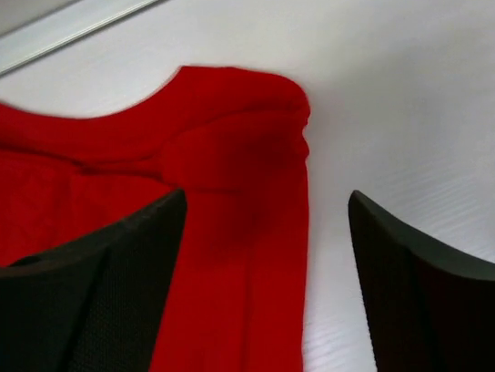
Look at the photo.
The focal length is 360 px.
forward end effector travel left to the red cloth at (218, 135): 2.5 in.
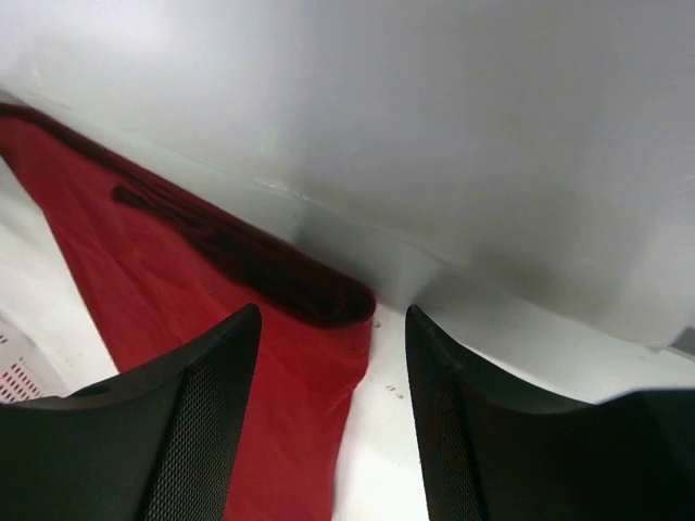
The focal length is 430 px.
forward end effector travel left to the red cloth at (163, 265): 1.9 in.
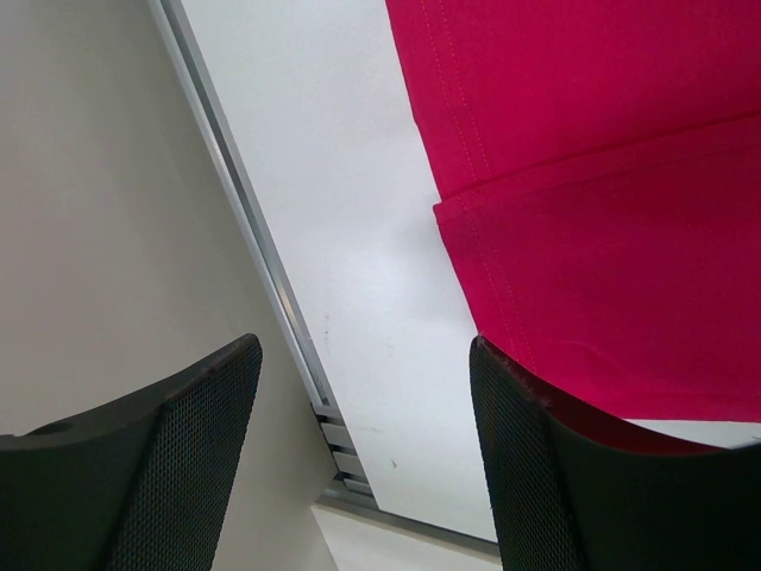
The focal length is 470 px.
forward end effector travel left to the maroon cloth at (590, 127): 2.6 in.
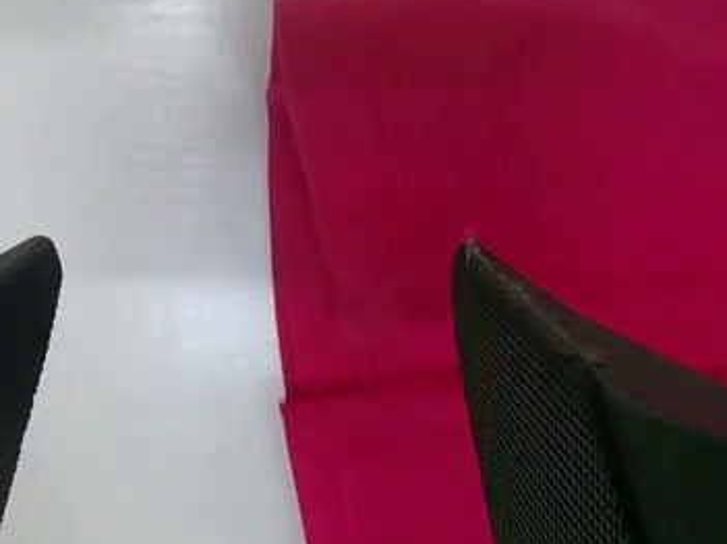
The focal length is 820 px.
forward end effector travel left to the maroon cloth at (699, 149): 2.1 in.
